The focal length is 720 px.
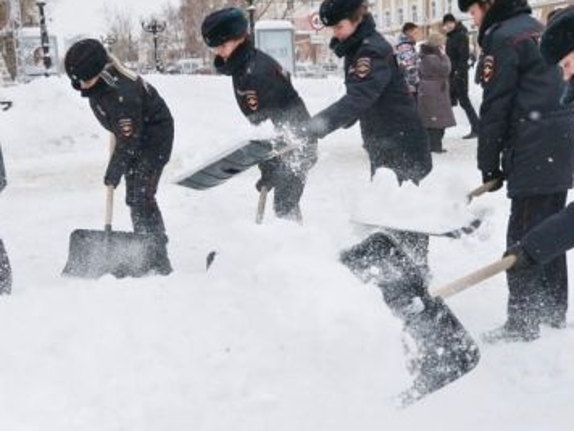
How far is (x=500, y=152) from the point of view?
336cm

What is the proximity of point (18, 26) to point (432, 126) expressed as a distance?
54.8 feet

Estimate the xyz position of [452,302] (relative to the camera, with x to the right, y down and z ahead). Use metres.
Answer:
(0.95, 0.50, 4.09)

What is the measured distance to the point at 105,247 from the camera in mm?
4392

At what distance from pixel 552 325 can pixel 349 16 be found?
1.89m

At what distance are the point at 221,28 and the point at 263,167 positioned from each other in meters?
0.81

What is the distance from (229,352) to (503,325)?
151 cm

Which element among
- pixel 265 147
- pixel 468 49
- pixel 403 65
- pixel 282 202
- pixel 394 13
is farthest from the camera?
pixel 394 13

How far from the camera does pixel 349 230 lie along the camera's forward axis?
119 inches

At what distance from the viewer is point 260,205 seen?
408 cm

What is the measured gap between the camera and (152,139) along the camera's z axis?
439cm

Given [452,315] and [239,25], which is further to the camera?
[239,25]

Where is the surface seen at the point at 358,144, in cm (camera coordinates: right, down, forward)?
(110, -108, 1098)

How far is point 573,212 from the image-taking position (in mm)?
2022

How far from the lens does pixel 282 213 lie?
4.35 meters

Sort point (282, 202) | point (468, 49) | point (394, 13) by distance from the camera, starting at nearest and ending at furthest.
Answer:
point (282, 202)
point (468, 49)
point (394, 13)

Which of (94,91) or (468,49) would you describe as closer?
(94,91)

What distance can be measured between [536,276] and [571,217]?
1535 mm

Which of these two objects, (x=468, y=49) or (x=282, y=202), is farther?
(x=468, y=49)

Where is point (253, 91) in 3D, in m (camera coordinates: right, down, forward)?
(-0.18, -0.70, 4.09)

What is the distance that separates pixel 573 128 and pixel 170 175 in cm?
566

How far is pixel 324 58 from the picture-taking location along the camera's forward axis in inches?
2238

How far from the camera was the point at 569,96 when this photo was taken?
2.25m
